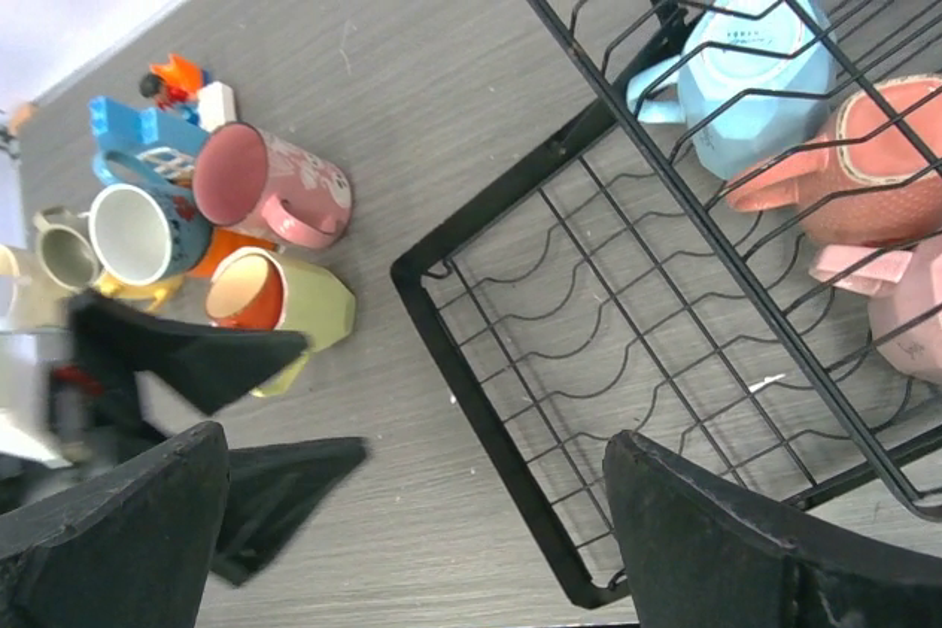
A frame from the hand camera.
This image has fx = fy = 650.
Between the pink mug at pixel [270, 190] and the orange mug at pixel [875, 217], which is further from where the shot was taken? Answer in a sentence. Between the orange mug at pixel [875, 217] and the pink mug at pixel [270, 190], the object deeper in the scene is the pink mug.
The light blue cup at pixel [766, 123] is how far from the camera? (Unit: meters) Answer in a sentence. The light blue cup at pixel [766, 123] lies at roughly 0.331 m from the camera.
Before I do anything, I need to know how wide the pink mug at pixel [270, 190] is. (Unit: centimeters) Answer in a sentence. To grasp the pink mug at pixel [270, 190], the gripper must open about 7.9 cm.
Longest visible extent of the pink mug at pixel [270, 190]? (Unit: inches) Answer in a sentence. The maximum extent of the pink mug at pixel [270, 190] is roughly 5.3 in.
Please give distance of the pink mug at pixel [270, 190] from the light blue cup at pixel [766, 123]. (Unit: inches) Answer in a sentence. As the crow flies, the pink mug at pixel [270, 190] to the light blue cup at pixel [766, 123] is 13.5 in.
